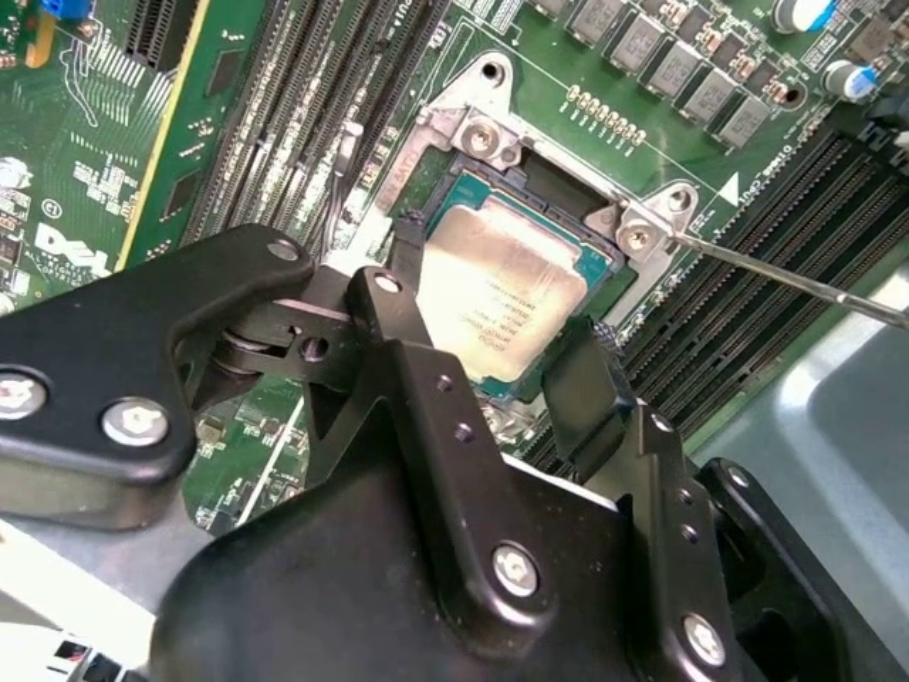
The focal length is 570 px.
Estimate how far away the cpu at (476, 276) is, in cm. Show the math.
Actual size ≈ 4.3 cm
Edges: (425, 246), (561, 327)
Size in the image = √((561 − 425)² + (327 − 246)²) = 158 px
Distance from the camera = focal length × actual size / size in the image = 570 × 4.3 / 158 = 15.5 cm
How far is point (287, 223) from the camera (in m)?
0.145
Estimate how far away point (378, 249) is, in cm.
15.0
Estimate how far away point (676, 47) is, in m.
0.118
